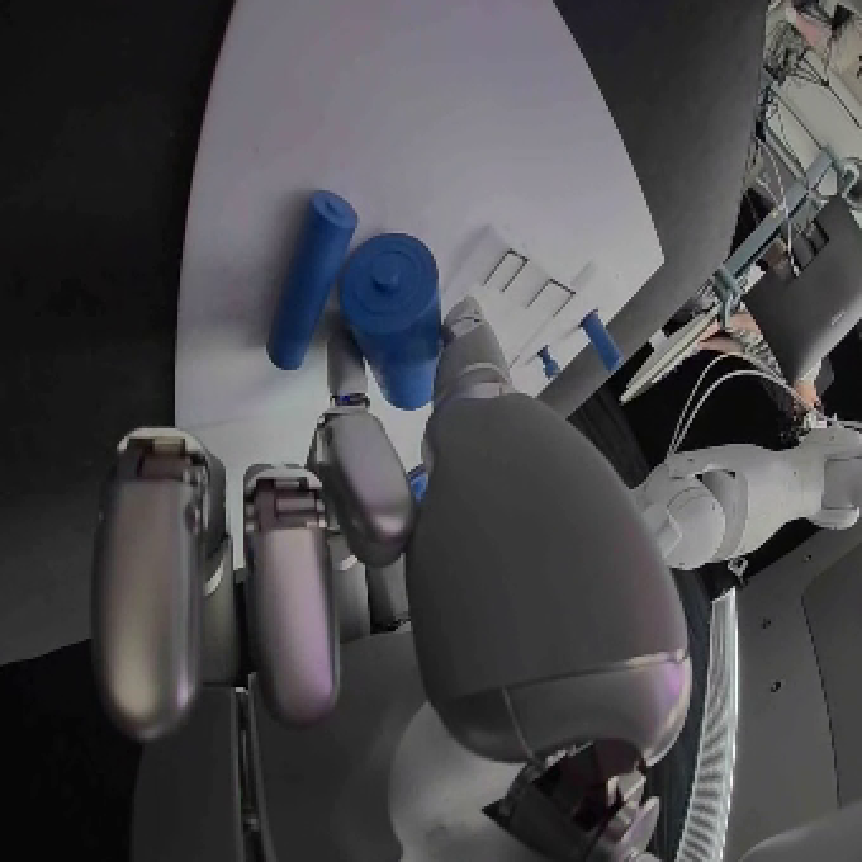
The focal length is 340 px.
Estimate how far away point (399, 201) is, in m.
0.10
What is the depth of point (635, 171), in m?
0.15
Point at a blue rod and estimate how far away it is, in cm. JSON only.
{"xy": [310, 272], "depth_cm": 8.7}
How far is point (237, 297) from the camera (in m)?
0.09
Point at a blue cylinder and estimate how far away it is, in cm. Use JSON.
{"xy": [391, 302], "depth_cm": 10.2}
